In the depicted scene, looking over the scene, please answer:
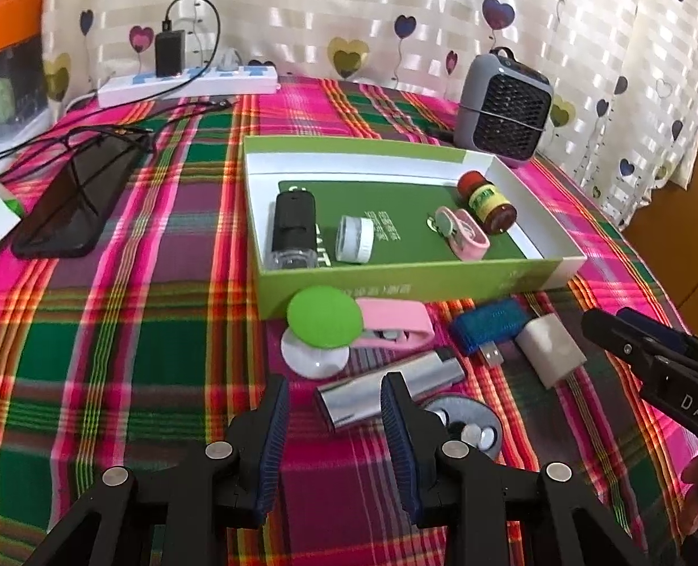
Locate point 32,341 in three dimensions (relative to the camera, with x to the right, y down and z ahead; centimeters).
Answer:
(-17.2, 3.0, 13.0)

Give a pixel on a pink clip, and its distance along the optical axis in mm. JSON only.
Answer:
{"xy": [467, 234], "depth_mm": 232}

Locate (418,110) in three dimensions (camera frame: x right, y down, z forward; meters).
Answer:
(0.108, -0.265, 0.485)

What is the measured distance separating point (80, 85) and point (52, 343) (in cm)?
47.8

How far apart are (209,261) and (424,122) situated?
0.368m

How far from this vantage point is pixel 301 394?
0.152 meters

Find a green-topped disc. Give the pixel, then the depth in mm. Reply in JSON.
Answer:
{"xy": [325, 319], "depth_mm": 148}

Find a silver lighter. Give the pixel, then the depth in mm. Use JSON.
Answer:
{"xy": [356, 399], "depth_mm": 146}

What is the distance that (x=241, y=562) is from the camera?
0.316 feet

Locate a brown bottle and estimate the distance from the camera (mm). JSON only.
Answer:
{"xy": [487, 203], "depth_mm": 257}

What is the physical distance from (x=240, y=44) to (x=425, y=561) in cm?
61.9

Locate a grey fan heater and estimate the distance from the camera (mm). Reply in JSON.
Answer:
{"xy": [504, 106], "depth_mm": 332}

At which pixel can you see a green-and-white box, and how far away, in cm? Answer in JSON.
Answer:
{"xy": [407, 282], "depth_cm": 18.1}

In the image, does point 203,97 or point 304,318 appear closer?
point 304,318

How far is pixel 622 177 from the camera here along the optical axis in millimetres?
704

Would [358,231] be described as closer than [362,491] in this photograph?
No

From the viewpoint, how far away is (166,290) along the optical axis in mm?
174

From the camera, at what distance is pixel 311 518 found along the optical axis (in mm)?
115

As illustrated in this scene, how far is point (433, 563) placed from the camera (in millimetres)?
108

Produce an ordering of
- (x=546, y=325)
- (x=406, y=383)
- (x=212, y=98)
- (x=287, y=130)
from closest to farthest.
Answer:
1. (x=406, y=383)
2. (x=546, y=325)
3. (x=287, y=130)
4. (x=212, y=98)

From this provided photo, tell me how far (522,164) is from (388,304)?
0.344 m

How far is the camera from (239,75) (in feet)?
1.296

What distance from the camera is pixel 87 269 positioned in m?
0.171
